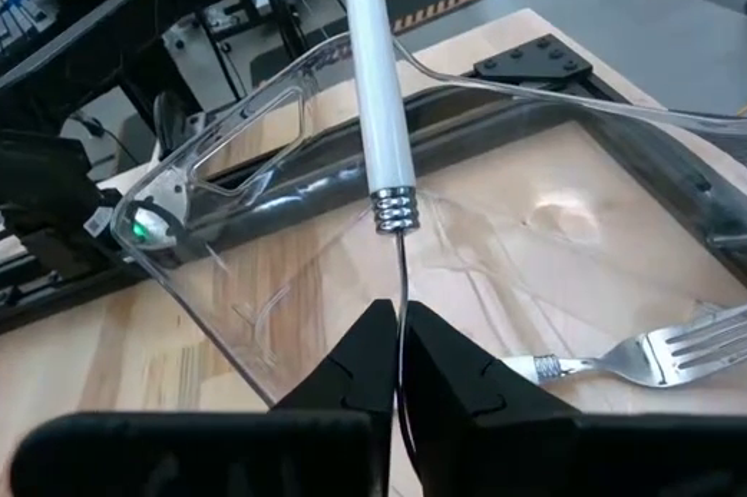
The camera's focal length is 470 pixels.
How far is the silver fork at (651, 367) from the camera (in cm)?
19.0
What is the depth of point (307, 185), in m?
0.34
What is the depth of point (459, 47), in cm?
42.6
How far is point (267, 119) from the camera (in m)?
0.46
